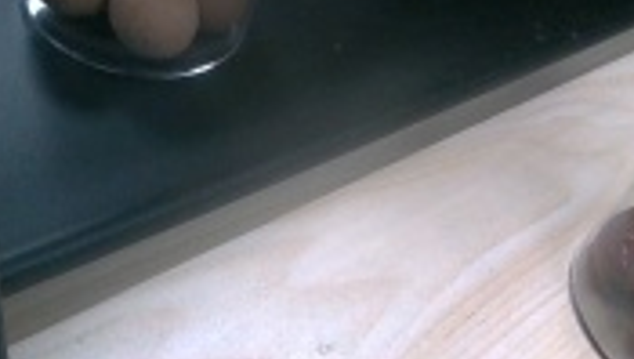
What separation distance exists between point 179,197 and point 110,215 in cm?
1.6

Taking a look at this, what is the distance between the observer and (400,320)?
0.190m

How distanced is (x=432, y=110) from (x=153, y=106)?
0.080m

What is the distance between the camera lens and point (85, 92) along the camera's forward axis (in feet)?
0.660

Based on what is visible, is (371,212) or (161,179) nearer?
(161,179)

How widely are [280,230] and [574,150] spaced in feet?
0.353

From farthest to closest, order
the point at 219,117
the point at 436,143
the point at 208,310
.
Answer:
the point at 436,143
the point at 219,117
the point at 208,310

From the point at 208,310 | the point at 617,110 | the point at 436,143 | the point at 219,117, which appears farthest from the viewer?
the point at 617,110

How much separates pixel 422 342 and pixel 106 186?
0.273ft

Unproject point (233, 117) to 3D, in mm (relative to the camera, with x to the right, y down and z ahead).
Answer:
(-22, -16, 210)

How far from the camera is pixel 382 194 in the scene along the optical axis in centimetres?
21.8

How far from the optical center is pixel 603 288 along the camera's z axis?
196 mm

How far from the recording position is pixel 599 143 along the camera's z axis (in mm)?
260

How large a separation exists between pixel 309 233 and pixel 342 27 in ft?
0.261

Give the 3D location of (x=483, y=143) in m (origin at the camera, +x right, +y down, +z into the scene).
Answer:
(0.051, -0.011, 0.245)

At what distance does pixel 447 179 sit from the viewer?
0.753ft

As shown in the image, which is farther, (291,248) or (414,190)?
(414,190)

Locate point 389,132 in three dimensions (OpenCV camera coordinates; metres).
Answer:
(0.020, -0.013, 0.219)

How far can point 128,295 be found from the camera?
17.5cm

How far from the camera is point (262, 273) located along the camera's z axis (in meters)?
0.189

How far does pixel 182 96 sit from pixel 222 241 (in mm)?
43

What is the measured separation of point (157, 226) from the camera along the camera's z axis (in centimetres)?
17.6

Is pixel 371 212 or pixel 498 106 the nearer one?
pixel 371 212
